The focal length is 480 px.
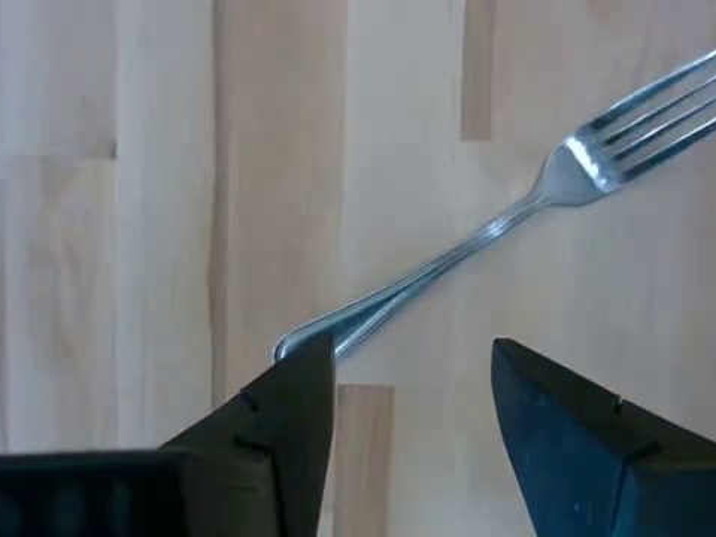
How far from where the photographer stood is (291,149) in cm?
18.6

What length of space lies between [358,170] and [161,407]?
12.1 cm

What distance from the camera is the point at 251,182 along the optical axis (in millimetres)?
187

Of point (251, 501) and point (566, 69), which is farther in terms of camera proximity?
point (566, 69)

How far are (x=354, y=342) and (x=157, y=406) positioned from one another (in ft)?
0.270

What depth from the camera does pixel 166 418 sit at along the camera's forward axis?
0.633ft

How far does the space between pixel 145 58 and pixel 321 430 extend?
0.165 m

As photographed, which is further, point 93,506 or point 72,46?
point 72,46

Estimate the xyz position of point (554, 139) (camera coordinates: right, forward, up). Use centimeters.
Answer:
(7.5, 18.1, 4.9)

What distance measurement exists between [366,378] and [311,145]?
9.2 centimetres

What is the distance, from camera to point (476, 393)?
0.187 metres

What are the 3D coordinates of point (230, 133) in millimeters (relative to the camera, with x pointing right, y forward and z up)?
(-49, 186, 51)

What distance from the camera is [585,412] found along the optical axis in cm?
7.0

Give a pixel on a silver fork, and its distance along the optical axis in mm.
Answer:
[491,233], 184 mm

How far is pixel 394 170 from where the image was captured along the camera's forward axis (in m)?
0.185

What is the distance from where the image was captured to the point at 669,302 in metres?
0.182

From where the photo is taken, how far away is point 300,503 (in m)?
0.076
